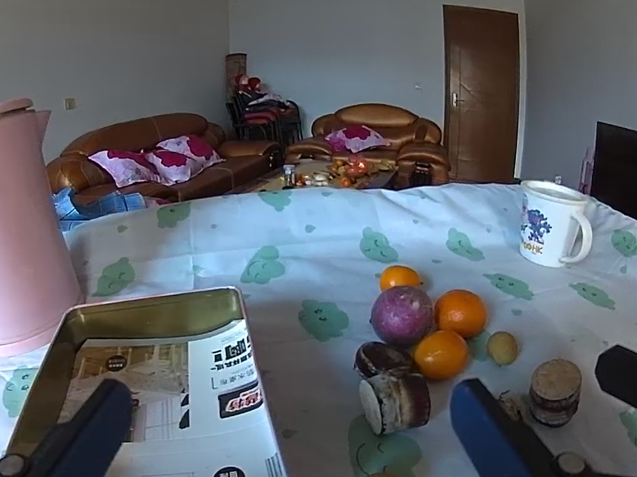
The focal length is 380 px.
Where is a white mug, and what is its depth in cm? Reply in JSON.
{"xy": [553, 216], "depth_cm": 38.8}
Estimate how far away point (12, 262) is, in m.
0.282
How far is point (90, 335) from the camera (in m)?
0.300
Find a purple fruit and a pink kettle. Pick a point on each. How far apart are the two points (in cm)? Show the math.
Purple fruit: at (403, 309), depth ≈ 27.8 cm
Pink kettle: at (12, 281), depth ≈ 28.5 cm
Gap in the image plane ≈ 33.9 cm
Depth gap = 28.5 − 27.8 = 0.7 cm
Distance = √(gap in the image plane² + depth gap²) = √(33.9² + 0.7²) = 33.9 cm
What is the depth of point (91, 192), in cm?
210.1
